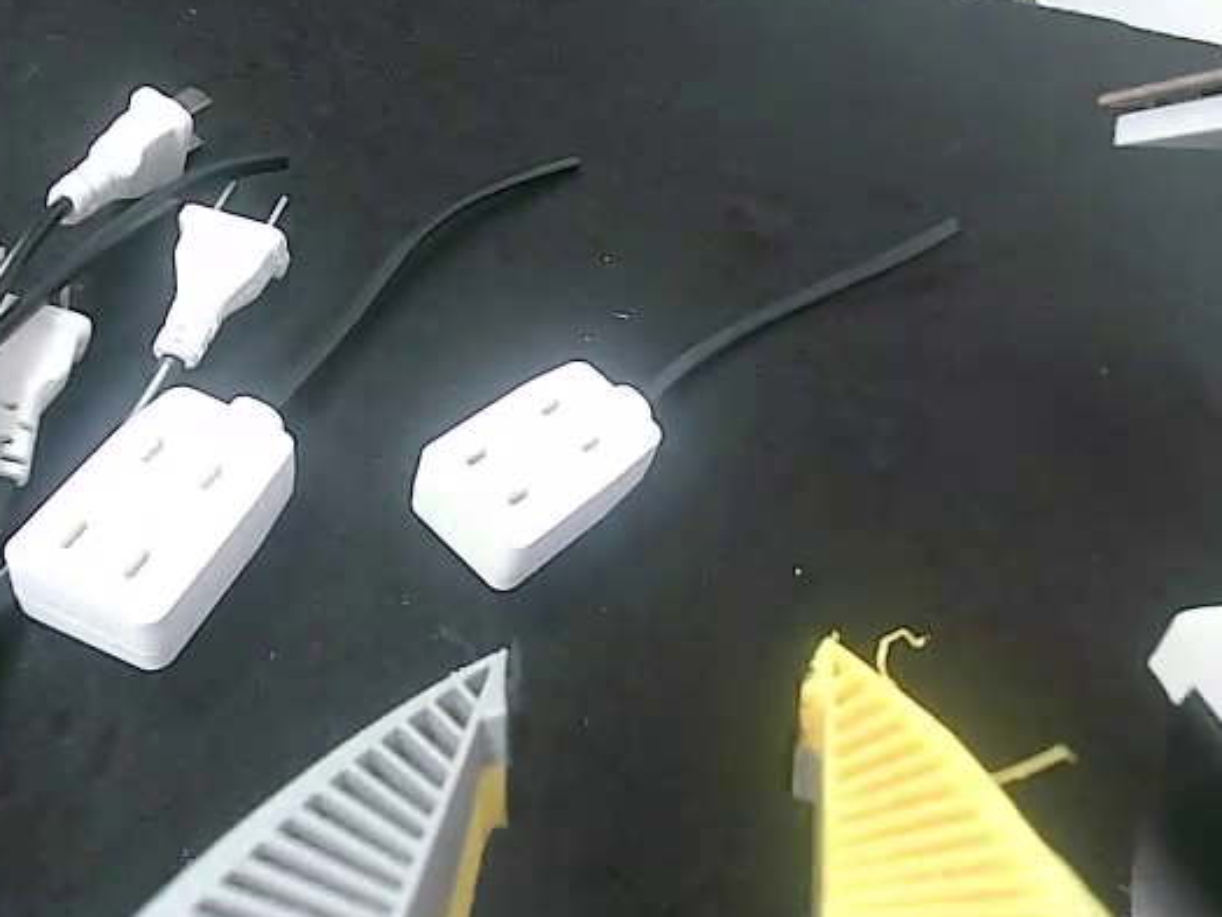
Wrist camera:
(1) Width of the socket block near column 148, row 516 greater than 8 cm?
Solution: no
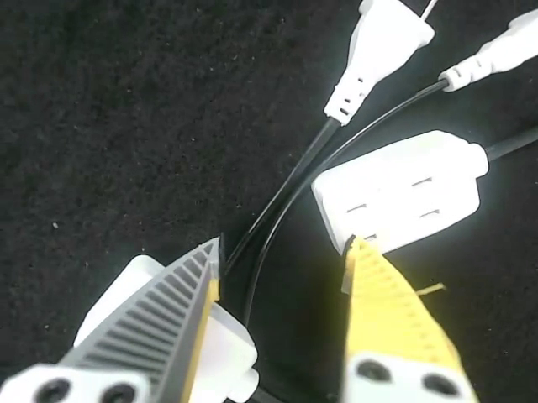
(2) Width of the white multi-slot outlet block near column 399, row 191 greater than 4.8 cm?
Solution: no
